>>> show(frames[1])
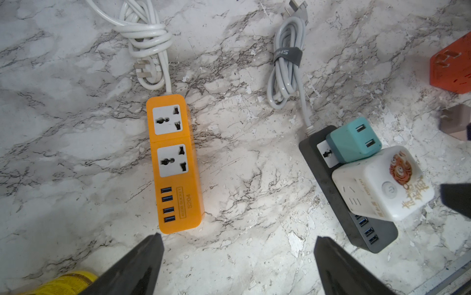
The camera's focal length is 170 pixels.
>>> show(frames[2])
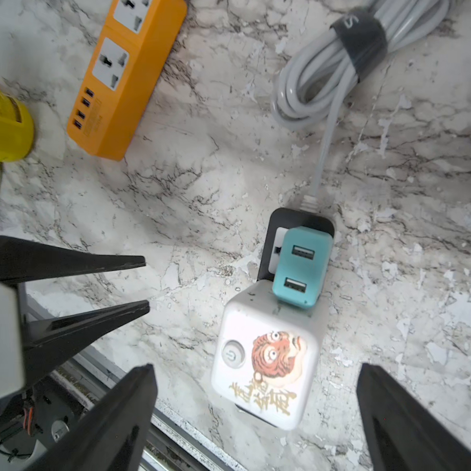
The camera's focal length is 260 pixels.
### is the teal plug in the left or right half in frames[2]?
right

